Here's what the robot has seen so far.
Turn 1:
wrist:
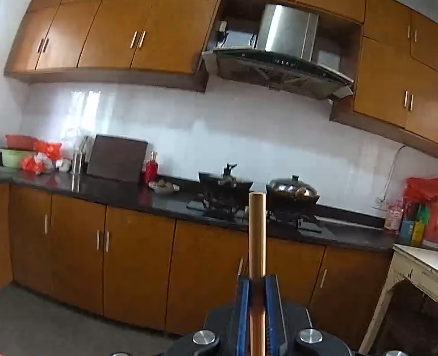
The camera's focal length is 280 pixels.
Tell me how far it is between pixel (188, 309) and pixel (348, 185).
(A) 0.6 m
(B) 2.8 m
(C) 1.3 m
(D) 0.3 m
(C)
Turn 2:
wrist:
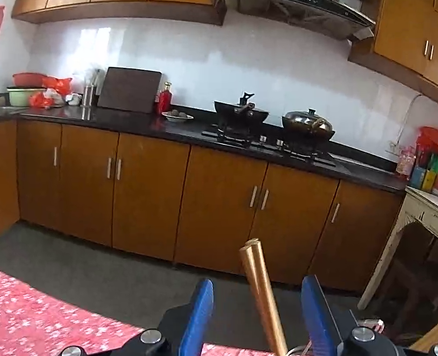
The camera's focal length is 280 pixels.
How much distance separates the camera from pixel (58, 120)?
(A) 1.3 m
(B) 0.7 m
(A)
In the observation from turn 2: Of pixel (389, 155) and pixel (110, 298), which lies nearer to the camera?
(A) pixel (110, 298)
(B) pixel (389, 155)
(A)
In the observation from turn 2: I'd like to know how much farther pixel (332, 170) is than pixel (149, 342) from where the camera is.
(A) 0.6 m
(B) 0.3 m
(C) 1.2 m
(C)
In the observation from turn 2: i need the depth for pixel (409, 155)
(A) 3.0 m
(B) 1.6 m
(B)
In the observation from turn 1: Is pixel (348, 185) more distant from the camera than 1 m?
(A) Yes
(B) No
(A)
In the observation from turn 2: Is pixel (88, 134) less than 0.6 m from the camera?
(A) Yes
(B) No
(B)
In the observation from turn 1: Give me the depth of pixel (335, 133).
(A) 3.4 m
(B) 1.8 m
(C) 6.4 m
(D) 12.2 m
(B)
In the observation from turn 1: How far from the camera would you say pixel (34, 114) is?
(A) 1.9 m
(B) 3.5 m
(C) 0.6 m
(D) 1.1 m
(A)
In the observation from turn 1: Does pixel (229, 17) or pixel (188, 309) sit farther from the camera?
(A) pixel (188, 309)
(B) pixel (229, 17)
(B)
